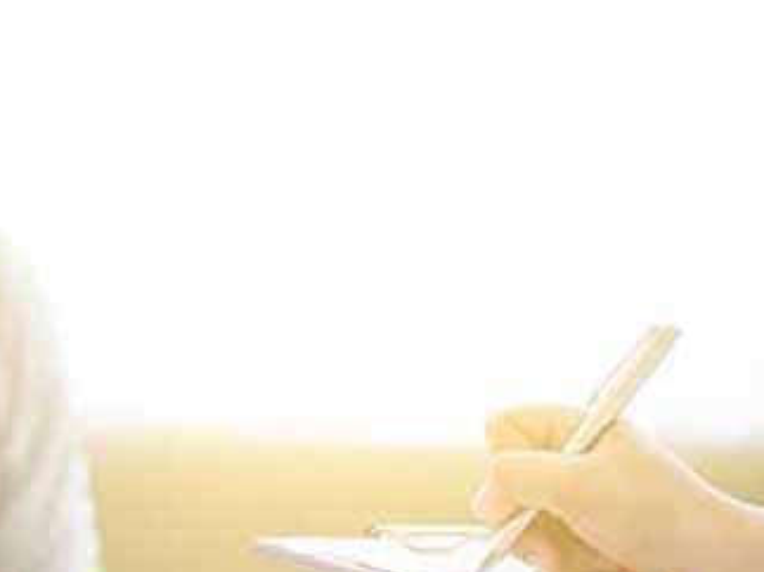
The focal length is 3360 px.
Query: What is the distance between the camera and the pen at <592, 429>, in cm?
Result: 142.2 cm
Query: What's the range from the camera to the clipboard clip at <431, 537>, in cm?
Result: 147.3 cm
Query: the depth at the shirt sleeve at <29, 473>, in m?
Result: 1.721 m
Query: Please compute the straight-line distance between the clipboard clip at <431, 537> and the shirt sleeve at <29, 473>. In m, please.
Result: 0.323 m
